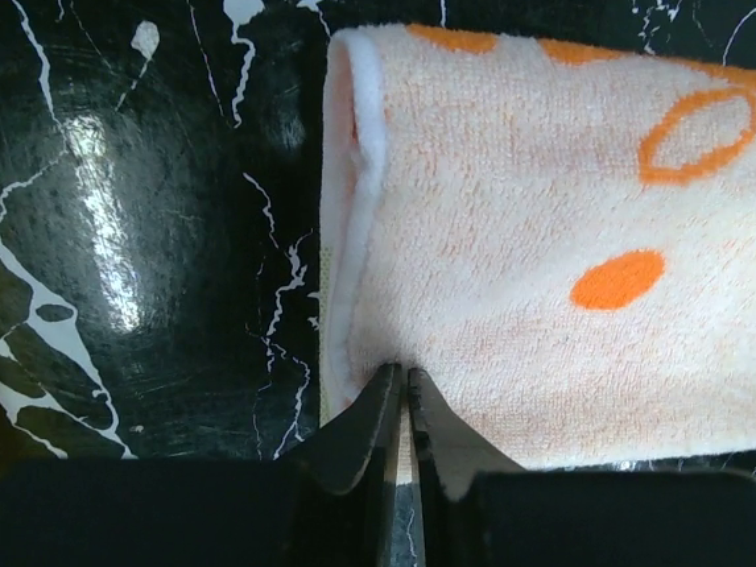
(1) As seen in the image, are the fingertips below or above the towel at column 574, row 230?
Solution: The fingertips appear below the towel at column 574, row 230 in the image.
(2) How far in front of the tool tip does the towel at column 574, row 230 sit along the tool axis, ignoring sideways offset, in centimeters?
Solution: Around 2.5 centimeters to go.
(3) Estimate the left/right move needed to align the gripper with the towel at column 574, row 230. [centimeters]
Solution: 4.6 centimeters to the right to line up with the towel at column 574, row 230.
